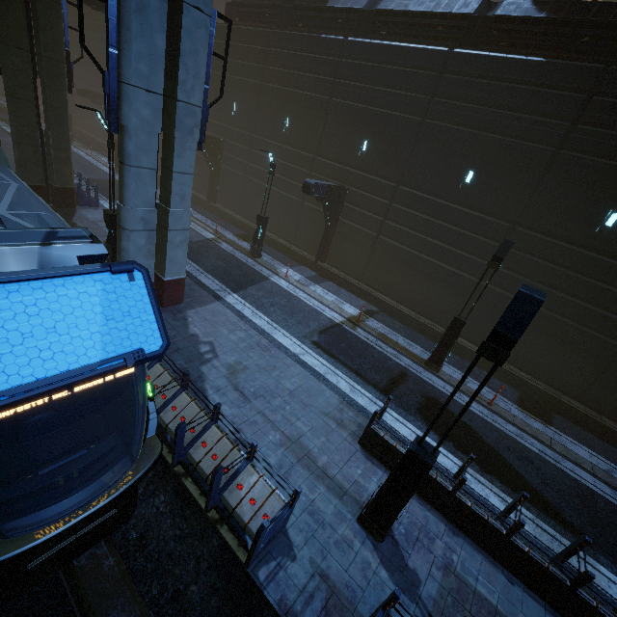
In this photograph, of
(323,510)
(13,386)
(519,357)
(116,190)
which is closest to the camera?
(13,386)

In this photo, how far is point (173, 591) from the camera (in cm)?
554

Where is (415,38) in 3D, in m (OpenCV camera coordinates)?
(5.27, -13.38, 15.27)

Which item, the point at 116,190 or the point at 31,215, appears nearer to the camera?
the point at 31,215

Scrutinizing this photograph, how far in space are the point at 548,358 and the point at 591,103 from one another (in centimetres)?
1040

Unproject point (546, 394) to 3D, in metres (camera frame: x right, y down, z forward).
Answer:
(10.53, 3.82, 13.66)

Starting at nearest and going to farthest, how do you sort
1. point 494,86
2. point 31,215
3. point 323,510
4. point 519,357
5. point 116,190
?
point 323,510, point 31,215, point 494,86, point 519,357, point 116,190

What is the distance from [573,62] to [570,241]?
676 centimetres

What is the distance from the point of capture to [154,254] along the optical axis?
390 inches

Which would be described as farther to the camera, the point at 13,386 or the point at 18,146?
the point at 18,146

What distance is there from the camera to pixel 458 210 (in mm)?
15133

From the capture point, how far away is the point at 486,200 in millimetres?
14516

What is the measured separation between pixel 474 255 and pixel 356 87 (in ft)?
36.7

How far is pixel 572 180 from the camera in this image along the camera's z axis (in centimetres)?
1257

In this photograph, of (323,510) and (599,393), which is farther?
(599,393)

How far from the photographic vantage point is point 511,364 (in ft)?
50.1

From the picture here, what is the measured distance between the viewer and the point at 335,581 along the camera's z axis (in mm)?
5594

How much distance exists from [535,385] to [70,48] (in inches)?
2241

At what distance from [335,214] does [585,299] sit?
41.7 ft

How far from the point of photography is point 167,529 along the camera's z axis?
20.1 feet

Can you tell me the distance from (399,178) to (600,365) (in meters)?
12.6

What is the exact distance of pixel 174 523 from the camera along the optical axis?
6.15 metres

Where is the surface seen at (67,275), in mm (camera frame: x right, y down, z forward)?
(-2755, -381, 3533)
